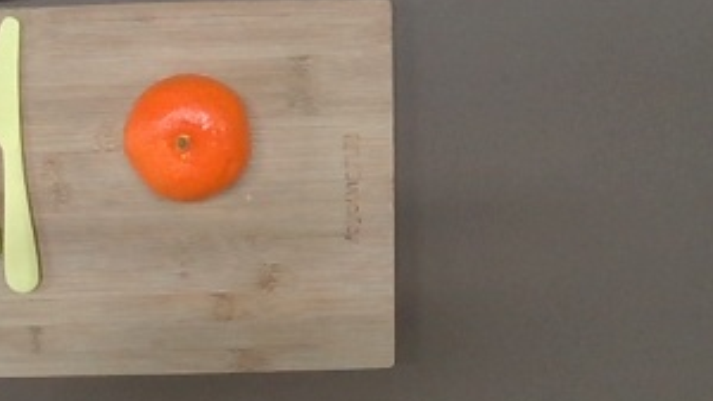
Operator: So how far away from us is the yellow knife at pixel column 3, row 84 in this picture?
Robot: Around 56.7 cm
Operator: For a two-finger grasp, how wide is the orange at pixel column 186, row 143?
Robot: Around 7.3 cm
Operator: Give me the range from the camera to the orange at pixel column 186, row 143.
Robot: Around 52.0 cm
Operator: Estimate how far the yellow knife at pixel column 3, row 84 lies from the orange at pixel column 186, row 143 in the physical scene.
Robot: Around 13.0 cm
